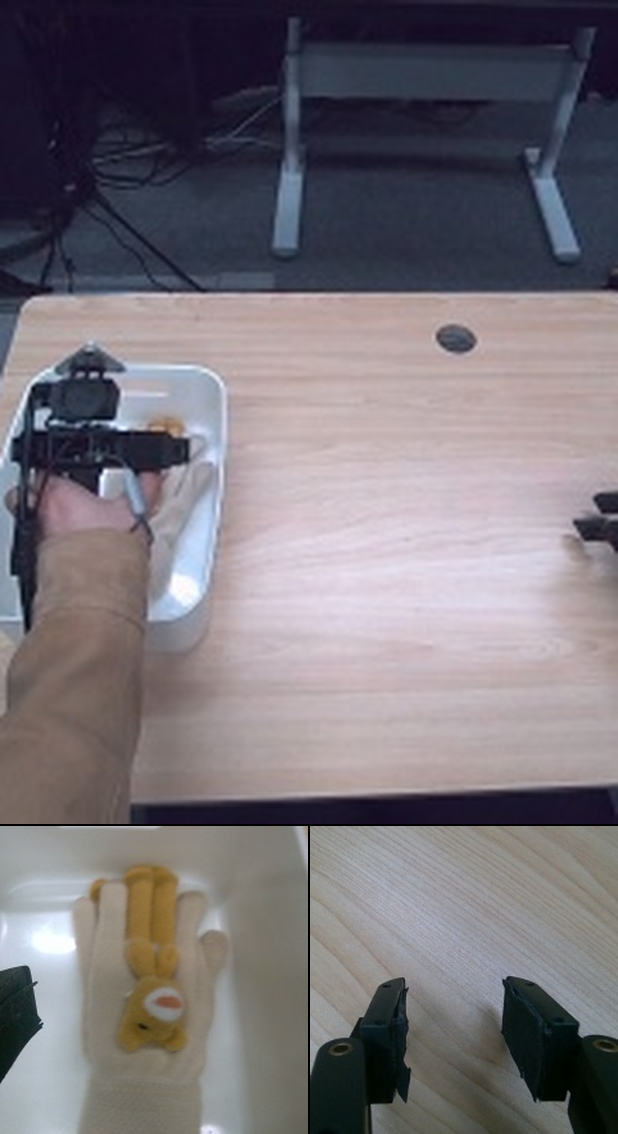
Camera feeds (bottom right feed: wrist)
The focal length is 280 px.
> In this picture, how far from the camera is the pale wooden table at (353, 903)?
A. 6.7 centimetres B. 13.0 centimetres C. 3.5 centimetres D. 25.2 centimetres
B
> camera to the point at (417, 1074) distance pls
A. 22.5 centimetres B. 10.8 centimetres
B
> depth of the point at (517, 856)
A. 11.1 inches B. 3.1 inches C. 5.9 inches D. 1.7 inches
C
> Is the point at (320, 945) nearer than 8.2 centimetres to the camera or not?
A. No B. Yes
A
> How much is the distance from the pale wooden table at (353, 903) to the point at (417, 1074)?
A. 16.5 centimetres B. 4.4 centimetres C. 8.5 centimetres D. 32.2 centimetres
C
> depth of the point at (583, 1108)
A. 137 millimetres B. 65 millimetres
B
